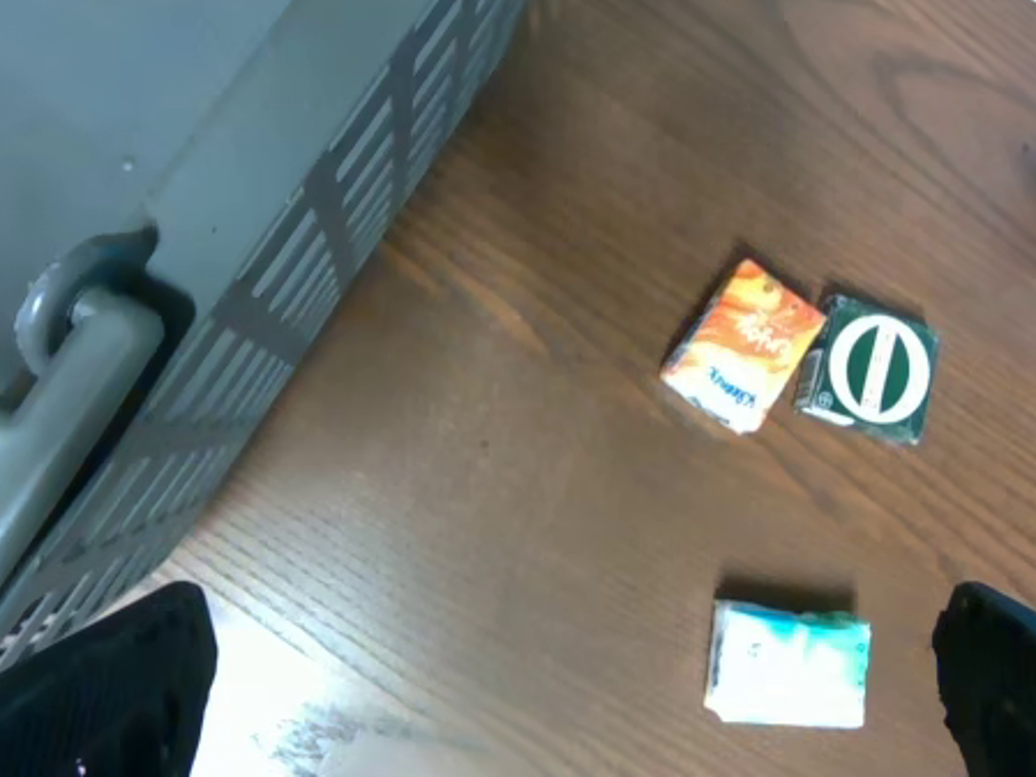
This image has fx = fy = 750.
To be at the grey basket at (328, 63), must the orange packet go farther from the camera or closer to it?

Closer.

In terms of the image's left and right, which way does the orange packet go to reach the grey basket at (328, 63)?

Left.

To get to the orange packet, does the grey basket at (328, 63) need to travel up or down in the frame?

Down.

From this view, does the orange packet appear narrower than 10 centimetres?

Yes.

